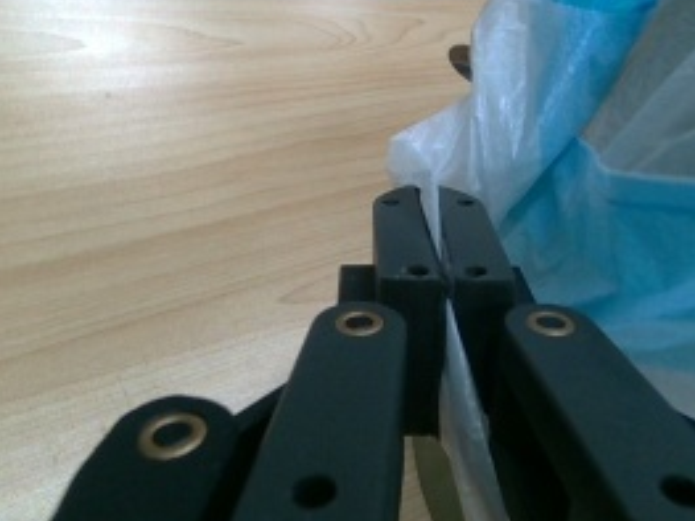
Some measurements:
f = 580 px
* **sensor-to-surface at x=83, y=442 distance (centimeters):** 20
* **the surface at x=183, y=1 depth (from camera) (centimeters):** 35
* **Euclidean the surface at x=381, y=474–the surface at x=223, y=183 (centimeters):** 24
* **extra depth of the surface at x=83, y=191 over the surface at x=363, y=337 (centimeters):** 18
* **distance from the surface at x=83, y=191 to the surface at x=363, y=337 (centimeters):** 21
